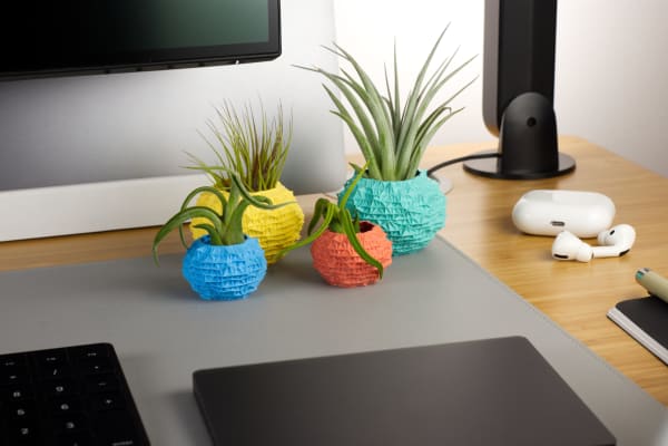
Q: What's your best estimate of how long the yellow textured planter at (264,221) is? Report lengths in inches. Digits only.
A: 2.5
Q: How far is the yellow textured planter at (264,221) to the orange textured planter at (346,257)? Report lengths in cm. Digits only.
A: 6.0
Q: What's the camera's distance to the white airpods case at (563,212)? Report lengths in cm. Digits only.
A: 91.0
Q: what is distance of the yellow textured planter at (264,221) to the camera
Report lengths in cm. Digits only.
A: 85.4
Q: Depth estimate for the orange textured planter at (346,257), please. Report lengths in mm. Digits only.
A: 822
